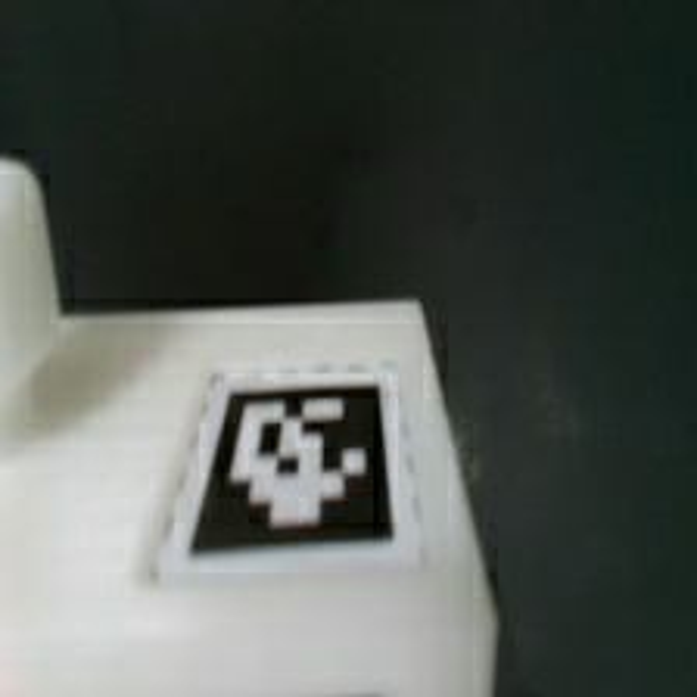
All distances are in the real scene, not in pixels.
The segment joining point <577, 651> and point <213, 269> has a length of 12.8 centimeters.
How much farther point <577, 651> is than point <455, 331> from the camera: 2.5 centimeters.
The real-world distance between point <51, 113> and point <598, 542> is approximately 16.0 centimeters.
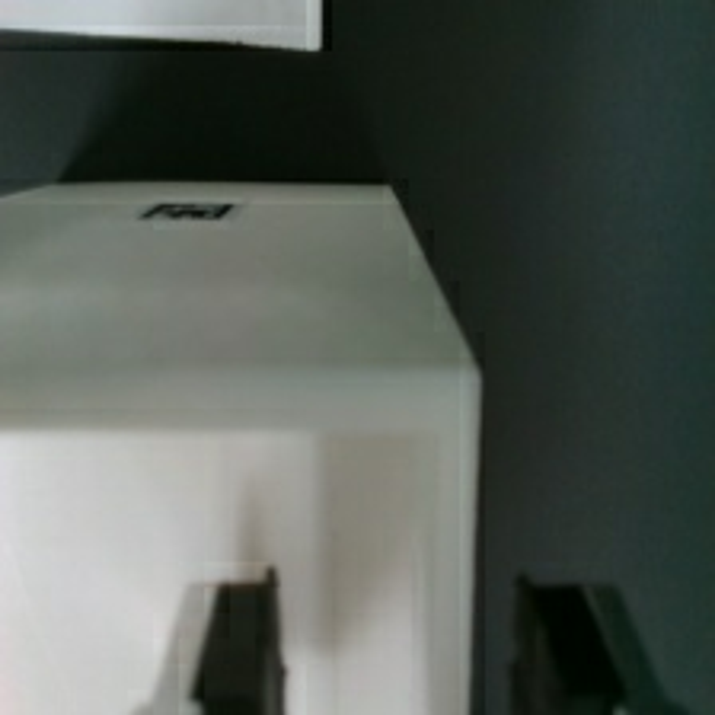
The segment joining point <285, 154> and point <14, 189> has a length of 9.0 centimeters.
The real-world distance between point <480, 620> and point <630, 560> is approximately 6.0 centimeters.
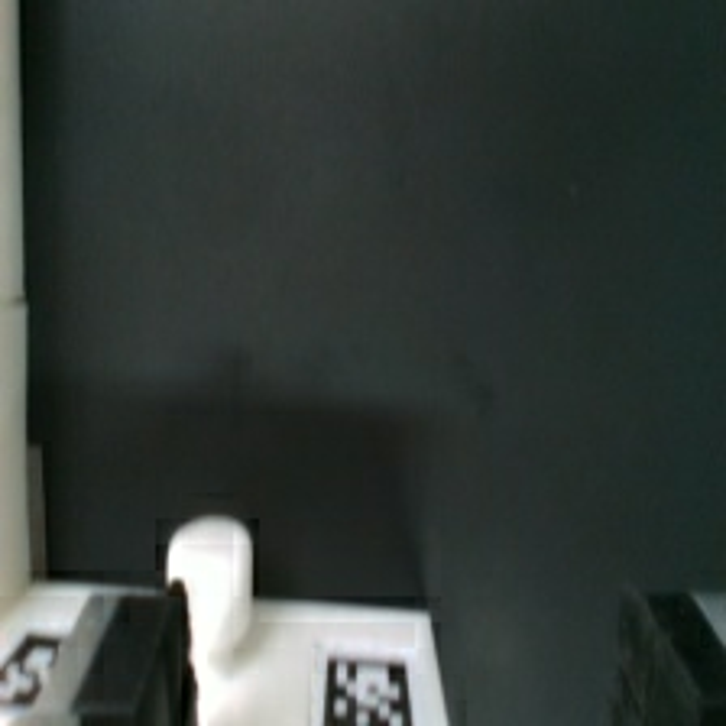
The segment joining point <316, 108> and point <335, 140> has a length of 0.7 centimeters.
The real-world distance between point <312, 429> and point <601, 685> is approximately 9.4 centimeters.
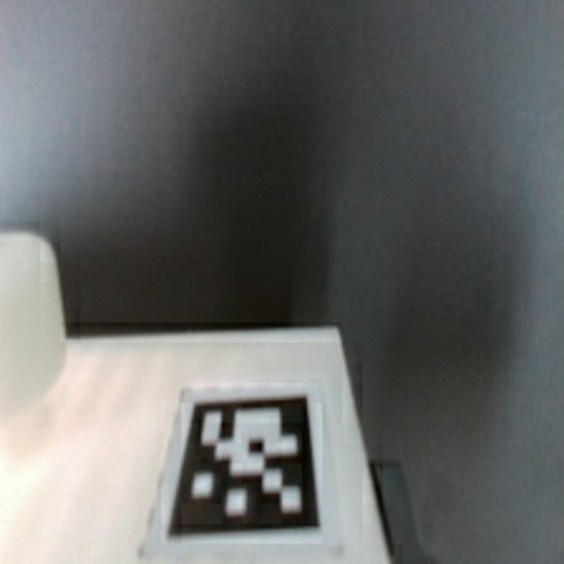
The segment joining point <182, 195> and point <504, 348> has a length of 8.3 centimeters.
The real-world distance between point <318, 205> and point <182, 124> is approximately 3.3 centimeters.
